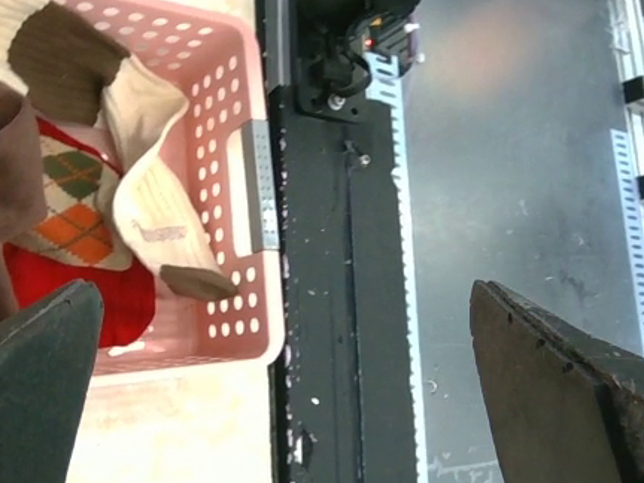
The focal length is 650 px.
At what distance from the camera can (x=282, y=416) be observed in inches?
17.96

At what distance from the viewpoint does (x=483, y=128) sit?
641 millimetres

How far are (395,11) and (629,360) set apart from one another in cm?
41.5

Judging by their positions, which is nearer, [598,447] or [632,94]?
[598,447]

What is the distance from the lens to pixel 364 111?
543 mm

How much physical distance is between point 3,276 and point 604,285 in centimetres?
62.3

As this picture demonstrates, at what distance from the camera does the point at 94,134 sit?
0.401 m

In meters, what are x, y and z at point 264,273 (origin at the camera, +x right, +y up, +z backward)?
(-0.033, -0.018, -0.367)

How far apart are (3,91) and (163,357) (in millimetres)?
184

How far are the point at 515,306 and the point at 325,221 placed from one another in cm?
37.8

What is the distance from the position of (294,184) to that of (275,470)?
0.206 m

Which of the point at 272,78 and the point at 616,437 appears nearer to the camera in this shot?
the point at 616,437

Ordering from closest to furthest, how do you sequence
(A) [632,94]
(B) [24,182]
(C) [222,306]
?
(B) [24,182]
(C) [222,306]
(A) [632,94]

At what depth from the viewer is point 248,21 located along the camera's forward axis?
497mm

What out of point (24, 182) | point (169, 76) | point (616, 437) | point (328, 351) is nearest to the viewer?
point (616, 437)

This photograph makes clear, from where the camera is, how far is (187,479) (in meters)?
0.404

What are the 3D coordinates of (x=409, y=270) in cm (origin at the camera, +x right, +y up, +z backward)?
(7.2, -2.4, -54.5)

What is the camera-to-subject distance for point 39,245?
34.3 centimetres

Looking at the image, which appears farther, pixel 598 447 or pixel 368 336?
pixel 368 336

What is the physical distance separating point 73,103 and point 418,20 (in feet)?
1.189

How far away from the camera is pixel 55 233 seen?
1.124 feet

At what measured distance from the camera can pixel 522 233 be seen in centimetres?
64.6

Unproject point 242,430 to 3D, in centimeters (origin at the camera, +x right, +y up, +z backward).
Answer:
(-5.4, -12.6, -43.3)
